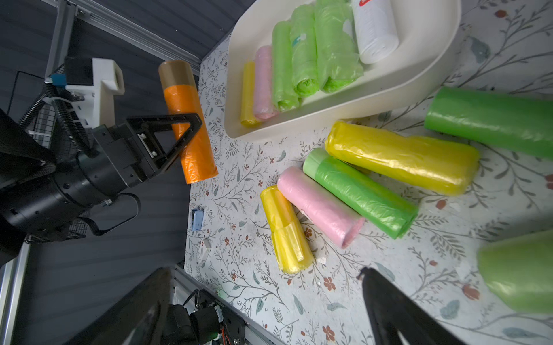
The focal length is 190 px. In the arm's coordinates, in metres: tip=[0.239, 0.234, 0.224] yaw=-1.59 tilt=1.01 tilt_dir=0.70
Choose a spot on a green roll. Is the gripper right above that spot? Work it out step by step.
Green roll: pixel (488, 121)
Going straight down, the gripper lands at: (394, 243)
Error right in the picture ≈ 0.095 m
Error up in the picture ≈ 0.107 m
Picture right, in the arm's axes = (cos(yaw), sin(yaw)) = (cos(-1.59), sin(-1.59)) = (-0.019, -1.000)
Picture up, in the arm's axes = (-sin(yaw), cos(yaw)) = (1.000, -0.019)
Move = error right × picture right + error up × picture up = 0.095 × (-0.019, -1.000) + 0.107 × (1.000, -0.019) = (0.105, -0.097) m
Goal = tip + move = (0.239, 0.234) + (0.105, -0.097) = (0.344, 0.137) m
Length of the move = √(0.105² + (-0.097)²) = 0.143 m
Lined up (within 0.02 m)? 0.143 ≥ 0.02, so no
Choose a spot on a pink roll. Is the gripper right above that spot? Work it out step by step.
Pink roll: pixel (331, 214)
Going straight down, the gripper lands at: (394, 243)
Error right in the picture ≈ -0.056 m
Error up in the picture ≈ 0.032 m
Picture right, in the arm's axes = (cos(yaw), sin(yaw)) = (cos(-1.59), sin(-1.59)) = (-0.019, -1.000)
Picture up, in the arm's axes = (-sin(yaw), cos(yaw)) = (1.000, -0.019)
Move = error right × picture right + error up × picture up = -0.056 × (-0.019, -1.000) + 0.032 × (1.000, -0.019) = (0.033, 0.055) m
Goal = tip + move = (0.239, 0.234) + (0.033, 0.055) = (0.272, 0.289) m
Length of the move = √(0.033² + 0.055²) = 0.064 m
Lined up (within 0.02 m)? 0.064 ≥ 0.02, so no
